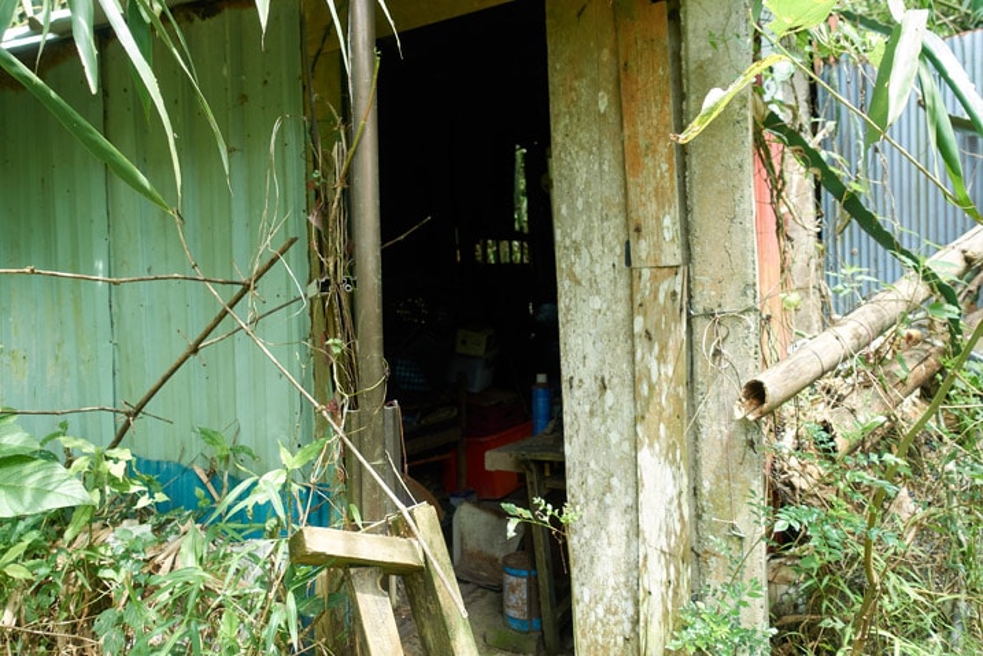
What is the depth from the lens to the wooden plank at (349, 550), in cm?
176.4
